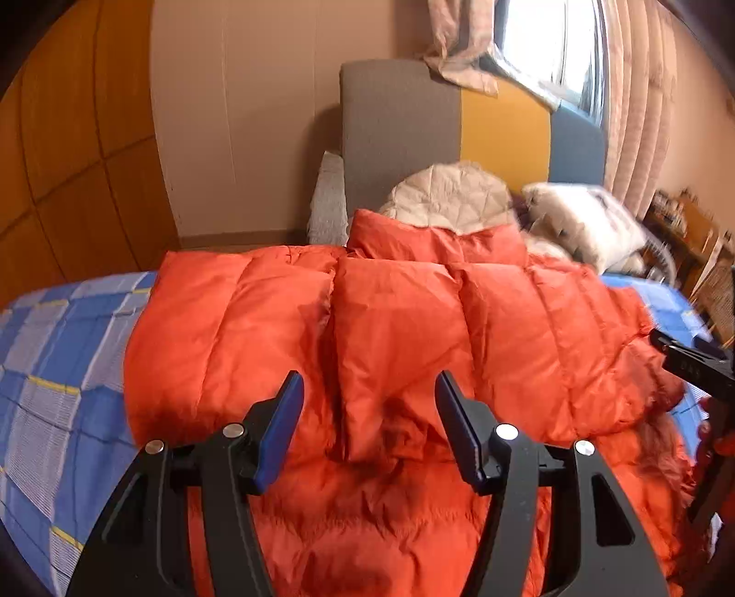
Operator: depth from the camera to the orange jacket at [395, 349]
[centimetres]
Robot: ~15.7 cm
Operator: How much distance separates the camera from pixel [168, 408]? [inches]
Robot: ~4.8 in
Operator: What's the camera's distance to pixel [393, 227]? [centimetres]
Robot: ~30.0 cm
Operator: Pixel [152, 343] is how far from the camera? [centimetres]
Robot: ~13.9 cm
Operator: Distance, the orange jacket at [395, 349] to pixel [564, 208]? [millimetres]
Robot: ~735 mm
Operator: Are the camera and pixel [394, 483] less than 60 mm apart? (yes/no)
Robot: no
